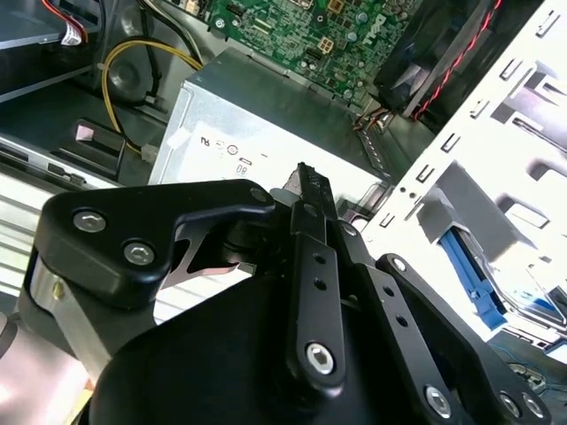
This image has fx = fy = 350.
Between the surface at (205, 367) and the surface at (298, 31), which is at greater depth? the surface at (298, 31)
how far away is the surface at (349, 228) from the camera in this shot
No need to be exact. 127 millimeters
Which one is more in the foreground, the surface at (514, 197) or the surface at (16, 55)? the surface at (16, 55)
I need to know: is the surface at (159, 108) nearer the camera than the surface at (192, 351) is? no
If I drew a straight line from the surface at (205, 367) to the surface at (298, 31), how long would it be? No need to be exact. 306 millimeters
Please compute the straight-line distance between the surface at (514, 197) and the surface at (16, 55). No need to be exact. 473 millimeters
